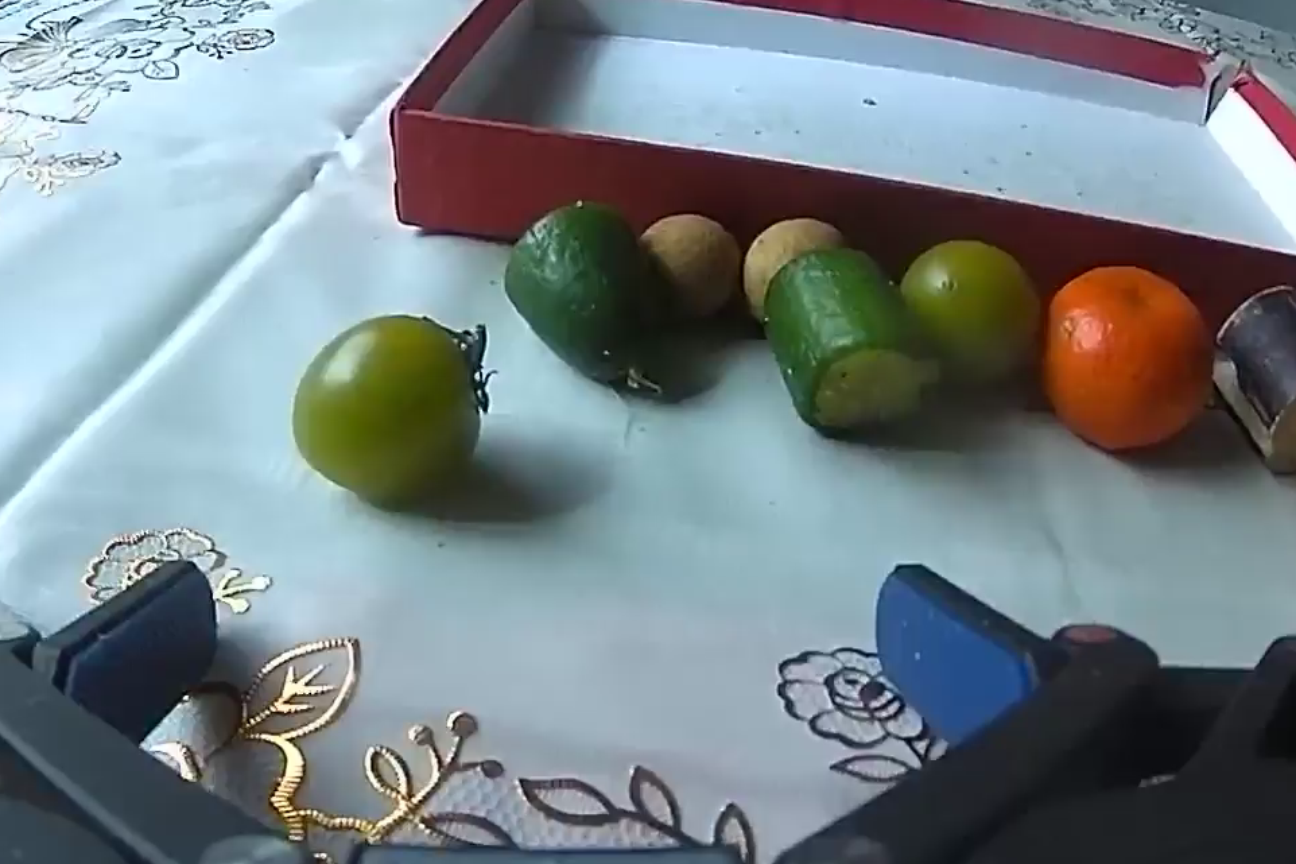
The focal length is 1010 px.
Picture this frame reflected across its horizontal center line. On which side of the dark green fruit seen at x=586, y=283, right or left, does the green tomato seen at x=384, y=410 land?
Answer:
left
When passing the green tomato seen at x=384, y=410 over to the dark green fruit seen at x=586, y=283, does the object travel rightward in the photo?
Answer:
yes
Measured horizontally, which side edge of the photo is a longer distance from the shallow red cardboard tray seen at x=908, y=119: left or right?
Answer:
left
